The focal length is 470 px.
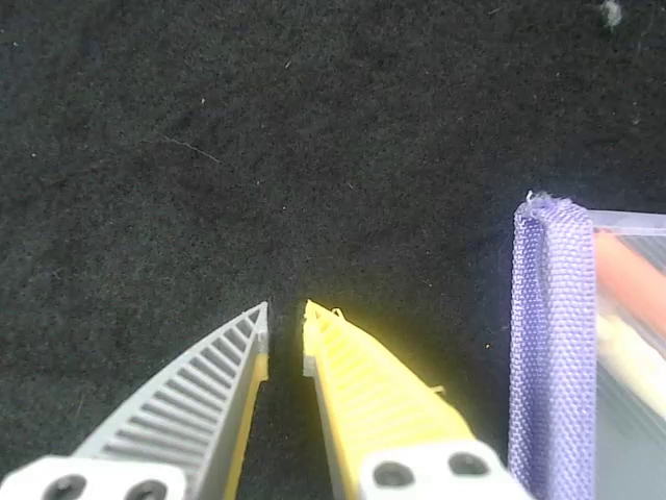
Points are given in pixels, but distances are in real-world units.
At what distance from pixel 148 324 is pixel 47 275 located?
3.8 centimetres

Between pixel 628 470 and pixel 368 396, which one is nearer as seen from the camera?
pixel 368 396

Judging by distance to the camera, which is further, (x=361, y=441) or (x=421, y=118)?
(x=421, y=118)

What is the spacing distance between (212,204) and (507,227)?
9.5 centimetres

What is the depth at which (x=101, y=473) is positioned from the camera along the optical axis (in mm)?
70

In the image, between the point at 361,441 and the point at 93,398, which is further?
the point at 93,398

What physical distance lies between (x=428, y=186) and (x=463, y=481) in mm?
99

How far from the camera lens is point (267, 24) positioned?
0.524 feet

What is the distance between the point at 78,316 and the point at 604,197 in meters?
0.171

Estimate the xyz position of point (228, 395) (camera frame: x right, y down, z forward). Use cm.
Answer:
(-1.9, 3.1, 9.7)

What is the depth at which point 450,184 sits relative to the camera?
0.492 ft

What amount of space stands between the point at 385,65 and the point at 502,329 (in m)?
0.093

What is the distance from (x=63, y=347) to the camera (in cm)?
15.5

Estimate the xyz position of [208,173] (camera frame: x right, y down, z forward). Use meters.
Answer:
(-0.037, -0.023, 0.157)

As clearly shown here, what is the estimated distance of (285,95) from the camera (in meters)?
0.157

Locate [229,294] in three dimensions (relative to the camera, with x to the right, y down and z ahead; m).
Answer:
(-0.030, 0.016, 0.154)

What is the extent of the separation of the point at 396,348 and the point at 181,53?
0.121 meters

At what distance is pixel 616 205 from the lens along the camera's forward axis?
14.6 centimetres

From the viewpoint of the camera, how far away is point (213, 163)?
15.7 cm

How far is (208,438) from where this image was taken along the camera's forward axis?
8.5 centimetres

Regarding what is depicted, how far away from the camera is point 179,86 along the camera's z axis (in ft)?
0.523
